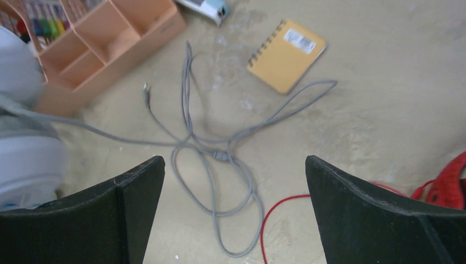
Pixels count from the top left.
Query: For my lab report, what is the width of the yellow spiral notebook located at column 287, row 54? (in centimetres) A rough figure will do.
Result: Roughly 10 cm
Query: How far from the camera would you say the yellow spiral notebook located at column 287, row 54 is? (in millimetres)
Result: Roughly 376 mm
